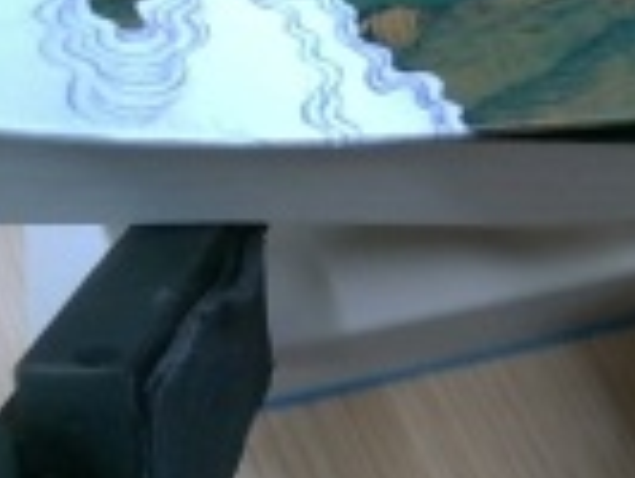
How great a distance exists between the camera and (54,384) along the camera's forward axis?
0.07 m

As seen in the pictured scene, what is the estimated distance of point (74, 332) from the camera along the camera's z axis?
0.235ft

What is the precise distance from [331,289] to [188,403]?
0.03 metres

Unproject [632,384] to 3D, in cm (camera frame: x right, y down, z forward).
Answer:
(3.6, 1.7, 11.7)

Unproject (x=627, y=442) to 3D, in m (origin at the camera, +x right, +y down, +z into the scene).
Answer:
(0.035, 0.023, 0.114)

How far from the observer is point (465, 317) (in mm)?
116

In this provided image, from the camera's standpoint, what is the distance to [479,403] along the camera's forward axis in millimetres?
118

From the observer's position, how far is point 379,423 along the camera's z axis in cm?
11.9

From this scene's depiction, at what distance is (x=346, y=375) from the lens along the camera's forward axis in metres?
0.12

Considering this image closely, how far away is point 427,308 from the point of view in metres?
0.11

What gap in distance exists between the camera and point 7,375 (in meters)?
0.13

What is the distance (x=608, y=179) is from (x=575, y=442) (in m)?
0.04

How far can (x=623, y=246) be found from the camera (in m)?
0.10

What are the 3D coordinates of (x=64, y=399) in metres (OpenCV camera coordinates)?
(-0.015, 0.010, 0.068)
